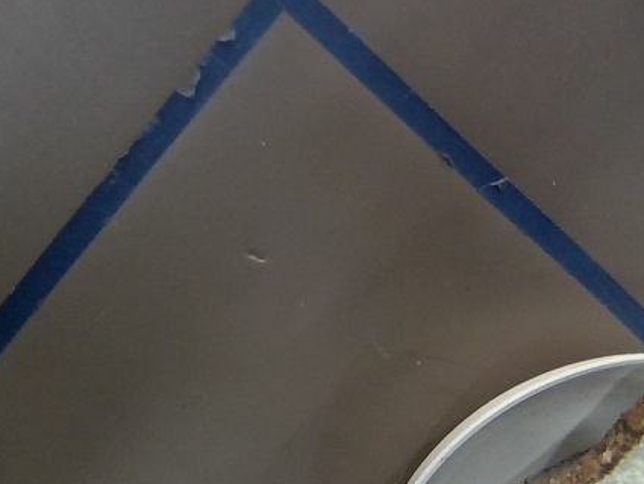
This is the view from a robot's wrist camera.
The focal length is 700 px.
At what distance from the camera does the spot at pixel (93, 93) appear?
22.2 cm
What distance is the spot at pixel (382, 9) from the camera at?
23.3 cm
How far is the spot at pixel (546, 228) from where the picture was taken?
26.2 cm
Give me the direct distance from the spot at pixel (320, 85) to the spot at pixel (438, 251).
7.3 cm
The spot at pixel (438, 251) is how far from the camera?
25.6 cm
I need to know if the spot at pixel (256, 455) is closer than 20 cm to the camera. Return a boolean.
false
